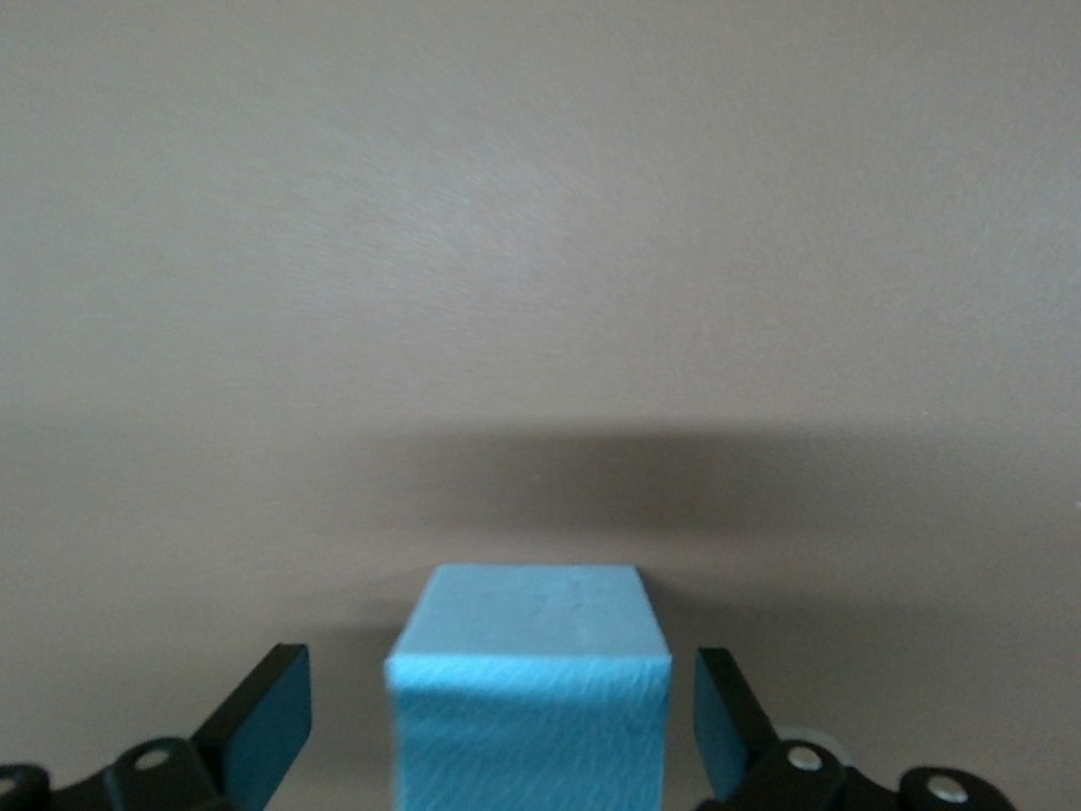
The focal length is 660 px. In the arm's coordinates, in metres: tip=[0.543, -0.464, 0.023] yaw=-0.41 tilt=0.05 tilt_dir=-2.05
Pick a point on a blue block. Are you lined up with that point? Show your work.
Blue block: pixel (527, 685)
Spot straight below the gripper: (504, 660)
Error right in the picture ≈ 0.007 m
Error up in the picture ≈ 0.012 m (measured parallel to the ground, though from here the point appears below the landing spot)
Picture right, in the arm's axes = (cos(yaw), sin(yaw)) = (cos(-0.41), sin(-0.41)) = (0.917, -0.399)
Picture up, in the arm's axes = (-sin(yaw), cos(yaw)) = (0.399, 0.917)
Move = error right × picture right + error up × picture up = 0.007 × (0.917, -0.399) + 0.012 × (0.399, 0.917) = (0.011, 0.008) m
Target = tip + move = (0.543, -0.464) + (0.011, 0.008) = (0.554, -0.456) m
Distance to move = √(0.011² + 0.008²) = 0.014 m
Lined up (within 0.02 m)? 0.014 < 0.02, so yes
